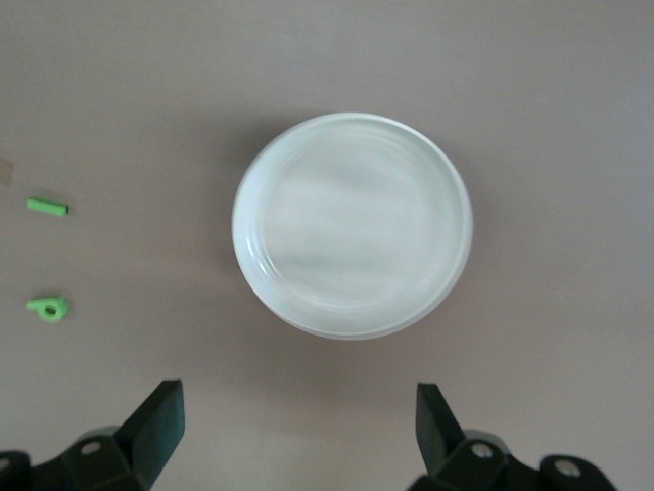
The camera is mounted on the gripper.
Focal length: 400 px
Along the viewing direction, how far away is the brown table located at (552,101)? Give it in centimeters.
I'd say 31.7 cm.
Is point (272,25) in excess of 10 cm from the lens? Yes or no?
Yes.
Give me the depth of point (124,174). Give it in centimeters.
Close to 34.1 cm.
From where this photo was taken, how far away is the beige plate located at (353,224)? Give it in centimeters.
Around 35.1 cm.
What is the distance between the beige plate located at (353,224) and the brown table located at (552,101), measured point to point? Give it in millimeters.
Approximately 190 mm.
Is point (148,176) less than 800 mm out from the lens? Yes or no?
Yes.
